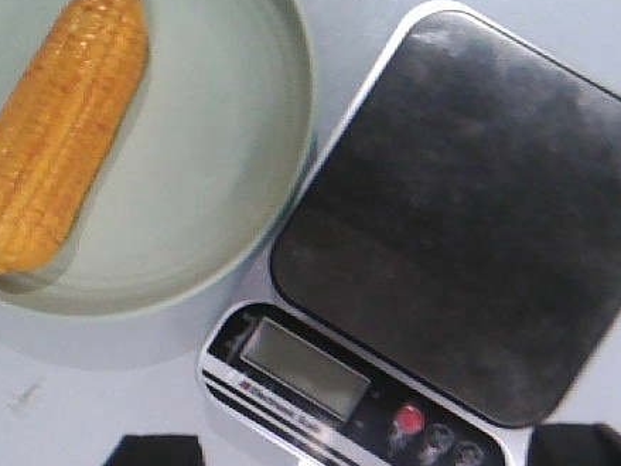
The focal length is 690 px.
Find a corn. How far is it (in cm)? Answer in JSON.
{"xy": [27, 180], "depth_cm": 29.2}
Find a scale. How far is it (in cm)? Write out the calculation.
Location: (488, 204)
Edge pixels: (304, 183), (589, 356)
Span in the image = sqrt((589 - 304)^2 + (356 - 183)^2) = 333 px
Physical span ≈ 13.7 cm
Distance from the camera = focal length * physical span / span in the image = 690 * 13.7 / 333 = 28.4 cm
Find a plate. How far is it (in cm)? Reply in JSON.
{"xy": [200, 173], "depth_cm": 32.6}
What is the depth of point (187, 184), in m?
0.33
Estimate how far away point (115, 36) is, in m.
0.30
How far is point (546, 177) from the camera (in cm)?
28.7
